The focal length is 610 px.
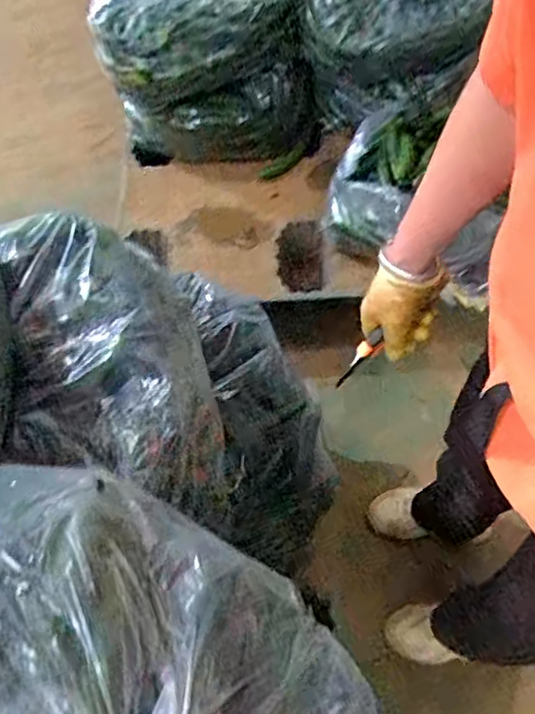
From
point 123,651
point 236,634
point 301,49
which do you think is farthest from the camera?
point 301,49

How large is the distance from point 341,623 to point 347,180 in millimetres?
907

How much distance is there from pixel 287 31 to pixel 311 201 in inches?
15.21

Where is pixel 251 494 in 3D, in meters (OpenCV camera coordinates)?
(-0.022, 0.189, 0.832)

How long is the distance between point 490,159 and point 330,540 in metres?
0.896

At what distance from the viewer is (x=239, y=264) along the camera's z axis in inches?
58.37

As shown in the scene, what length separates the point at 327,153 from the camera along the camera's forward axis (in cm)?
158.1

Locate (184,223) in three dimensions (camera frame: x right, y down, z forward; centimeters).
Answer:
(-20.8, -33.3, 152.9)

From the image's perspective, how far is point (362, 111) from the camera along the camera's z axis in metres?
1.563

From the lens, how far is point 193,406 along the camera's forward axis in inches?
27.46

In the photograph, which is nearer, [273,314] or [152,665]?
[152,665]

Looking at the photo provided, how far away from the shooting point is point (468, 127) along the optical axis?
0.510m

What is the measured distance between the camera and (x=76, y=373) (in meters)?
0.638

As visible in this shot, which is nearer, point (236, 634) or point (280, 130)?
point (236, 634)

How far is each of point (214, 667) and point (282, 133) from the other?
1399 mm

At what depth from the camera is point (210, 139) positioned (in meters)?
1.535

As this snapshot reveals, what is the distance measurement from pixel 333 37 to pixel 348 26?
0.058m

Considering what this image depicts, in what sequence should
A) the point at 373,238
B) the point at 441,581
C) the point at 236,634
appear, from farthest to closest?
the point at 373,238 → the point at 441,581 → the point at 236,634

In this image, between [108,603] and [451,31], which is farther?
[451,31]

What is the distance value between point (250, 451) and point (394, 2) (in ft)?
3.516

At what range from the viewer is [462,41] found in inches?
54.87

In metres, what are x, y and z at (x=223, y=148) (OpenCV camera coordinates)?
(-0.112, -0.526, 1.552)

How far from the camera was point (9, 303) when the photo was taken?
2.128 feet
